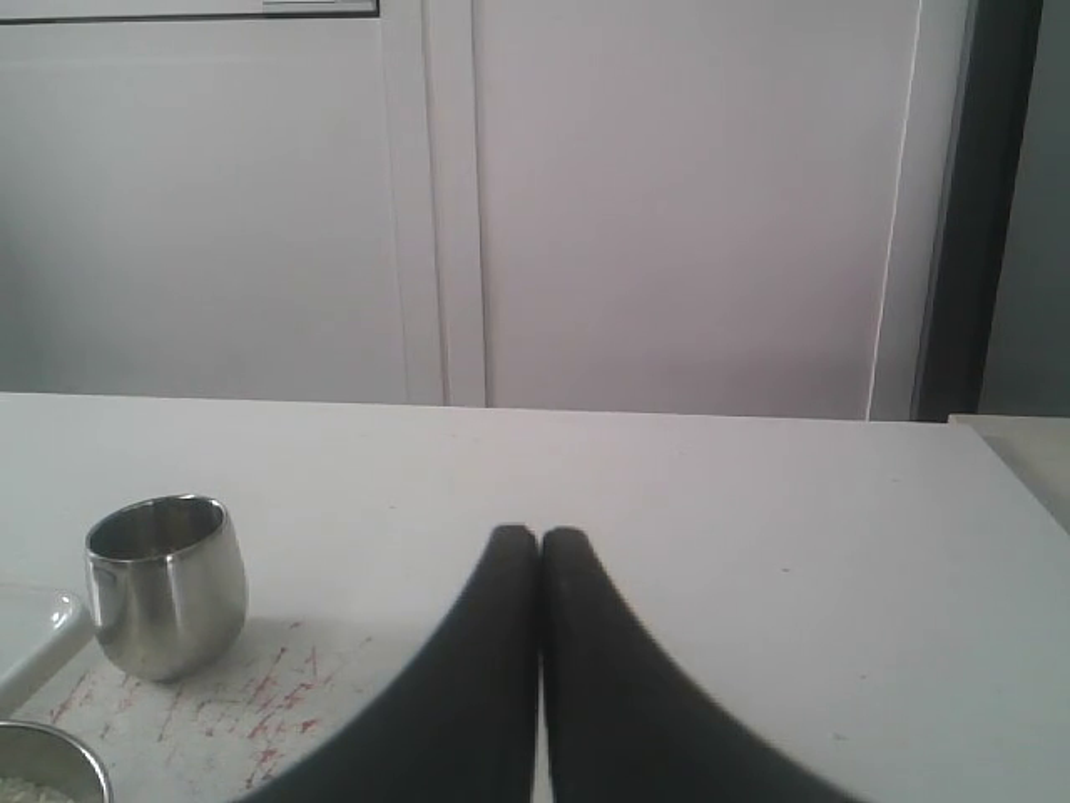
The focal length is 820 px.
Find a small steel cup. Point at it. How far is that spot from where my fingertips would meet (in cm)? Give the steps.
Where the fingertips would meet: pixel (529, 585), depth ≈ 12.0 cm
Small steel cup: pixel (164, 583), depth ≈ 40.3 cm
Ahead = object depth - fingertip depth = 40.3 - 12.0 = 28.3 cm
Right of the fingertips ≈ -17.8 cm
Down from the fingertips ≈ 7.3 cm
Distance = √(ahead² + right² + down²) = √(28.3² + (-17.8)² + 7.3²) = 34.2 cm
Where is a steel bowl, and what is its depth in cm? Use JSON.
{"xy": [84, 775], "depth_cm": 30.0}
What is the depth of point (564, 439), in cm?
74.4
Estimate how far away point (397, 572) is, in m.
0.533
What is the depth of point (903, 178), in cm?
106.4
